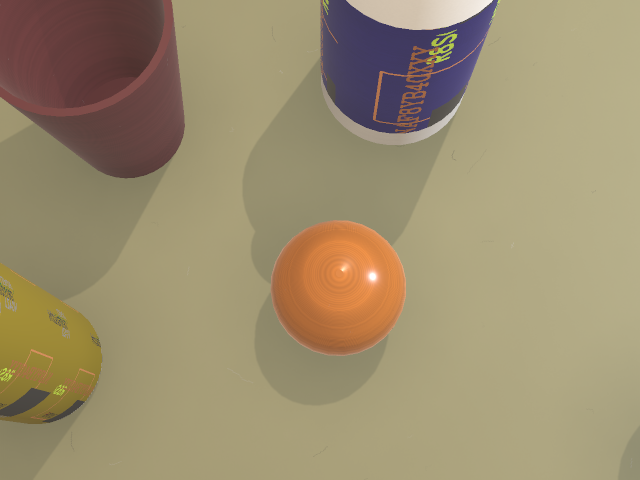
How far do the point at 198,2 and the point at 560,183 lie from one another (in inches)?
7.65

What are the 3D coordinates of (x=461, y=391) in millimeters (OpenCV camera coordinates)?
(62, 66, 382)

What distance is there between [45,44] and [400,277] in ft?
0.577

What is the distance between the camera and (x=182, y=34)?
42.5 centimetres

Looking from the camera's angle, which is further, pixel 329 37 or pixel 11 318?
pixel 329 37

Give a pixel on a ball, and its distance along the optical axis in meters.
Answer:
[338, 288], 0.337 meters

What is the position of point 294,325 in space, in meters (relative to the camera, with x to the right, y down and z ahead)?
(-0.010, 0.034, 0.349)

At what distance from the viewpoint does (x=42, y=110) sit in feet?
1.004

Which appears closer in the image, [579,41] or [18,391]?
[18,391]

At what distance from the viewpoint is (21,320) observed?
27.9 cm

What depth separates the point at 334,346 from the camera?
1.143ft

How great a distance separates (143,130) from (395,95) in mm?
102

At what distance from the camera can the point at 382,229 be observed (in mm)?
400

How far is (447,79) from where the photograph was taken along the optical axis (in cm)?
35.0

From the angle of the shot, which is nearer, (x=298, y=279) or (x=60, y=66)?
(x=298, y=279)

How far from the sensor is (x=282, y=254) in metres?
0.357

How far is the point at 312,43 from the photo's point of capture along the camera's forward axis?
1.389ft
